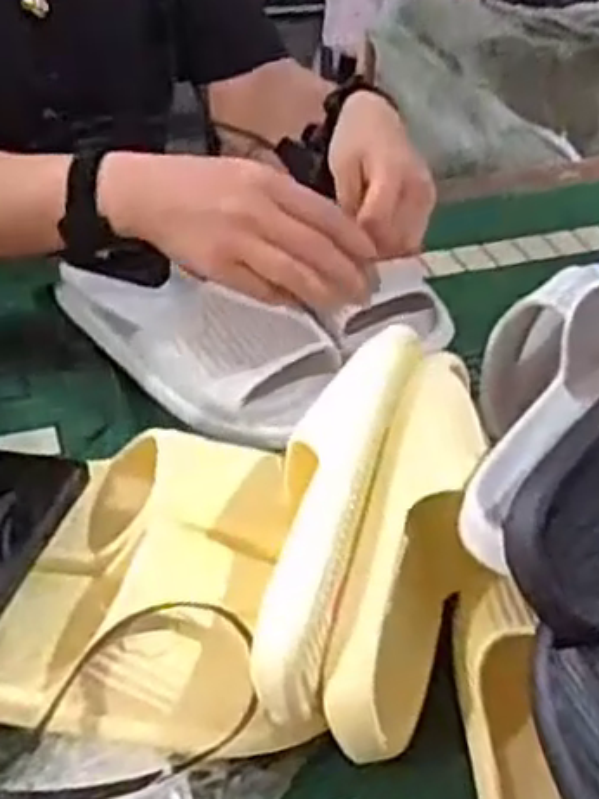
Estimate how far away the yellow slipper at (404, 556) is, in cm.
59.2
